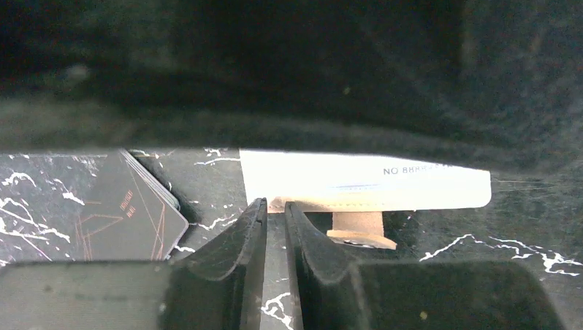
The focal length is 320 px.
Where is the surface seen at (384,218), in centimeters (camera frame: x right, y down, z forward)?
(4.1, 2.4, 13.9)

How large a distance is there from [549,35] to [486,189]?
0.101 metres

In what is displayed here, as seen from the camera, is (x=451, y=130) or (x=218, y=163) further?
(x=218, y=163)

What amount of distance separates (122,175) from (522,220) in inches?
7.75

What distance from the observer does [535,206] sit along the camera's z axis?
0.392 feet

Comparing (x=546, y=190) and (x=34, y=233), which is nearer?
(x=546, y=190)

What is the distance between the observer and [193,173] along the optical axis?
17.0 centimetres

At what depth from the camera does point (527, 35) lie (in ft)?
0.113

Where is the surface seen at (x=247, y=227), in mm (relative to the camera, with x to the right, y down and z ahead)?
(-15, 21, 105)

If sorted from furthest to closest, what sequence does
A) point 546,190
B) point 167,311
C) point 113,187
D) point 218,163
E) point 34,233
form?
point 34,233 > point 113,187 > point 218,163 > point 546,190 > point 167,311

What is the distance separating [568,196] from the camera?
11.6 centimetres

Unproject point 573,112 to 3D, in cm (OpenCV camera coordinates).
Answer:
(3.7, -0.7, 4.3)

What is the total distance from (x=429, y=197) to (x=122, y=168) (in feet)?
0.539

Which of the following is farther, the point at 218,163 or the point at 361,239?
the point at 218,163

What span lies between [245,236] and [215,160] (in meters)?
0.075

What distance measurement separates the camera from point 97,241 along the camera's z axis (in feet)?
0.635

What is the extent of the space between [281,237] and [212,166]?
0.052 m

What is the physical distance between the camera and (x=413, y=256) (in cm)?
13.8

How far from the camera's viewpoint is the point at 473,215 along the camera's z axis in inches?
5.00

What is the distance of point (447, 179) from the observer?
0.125m

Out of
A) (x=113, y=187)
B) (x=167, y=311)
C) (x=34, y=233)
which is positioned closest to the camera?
(x=167, y=311)

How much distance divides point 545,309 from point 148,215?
180mm

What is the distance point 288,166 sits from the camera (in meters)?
0.146
